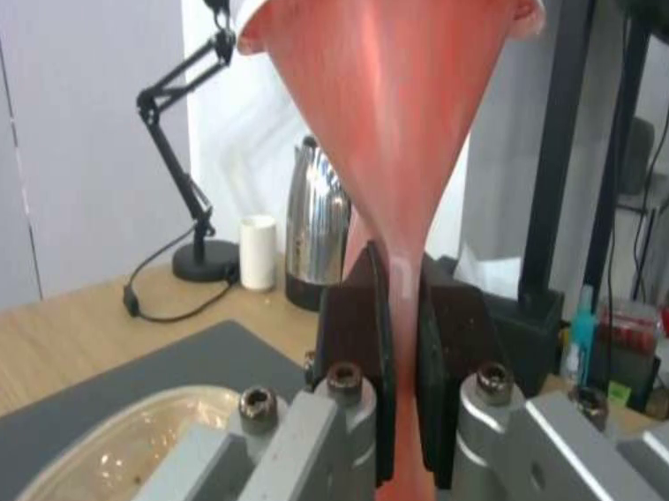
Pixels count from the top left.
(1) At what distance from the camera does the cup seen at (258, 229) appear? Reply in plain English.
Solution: Estimated at 30.9 inches.
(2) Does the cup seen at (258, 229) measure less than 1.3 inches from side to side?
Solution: no
